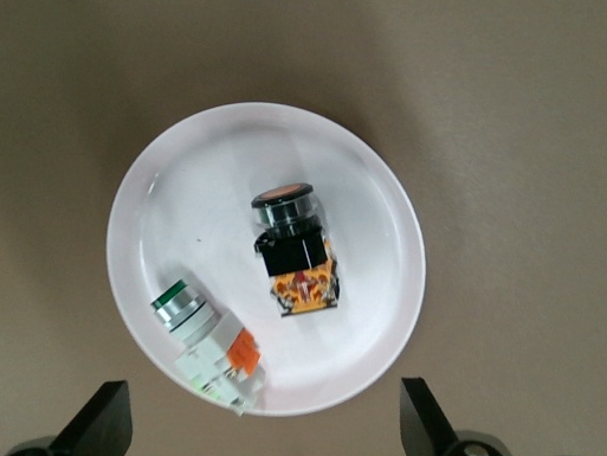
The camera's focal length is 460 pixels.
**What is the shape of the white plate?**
Round

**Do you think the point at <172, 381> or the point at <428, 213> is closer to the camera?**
The point at <428, 213>.

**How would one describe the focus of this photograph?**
Slightly soft

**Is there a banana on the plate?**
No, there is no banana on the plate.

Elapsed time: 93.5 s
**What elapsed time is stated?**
93.5 s

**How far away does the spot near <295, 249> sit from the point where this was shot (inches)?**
10 inches.

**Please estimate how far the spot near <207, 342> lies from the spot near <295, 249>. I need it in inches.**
3 inches.

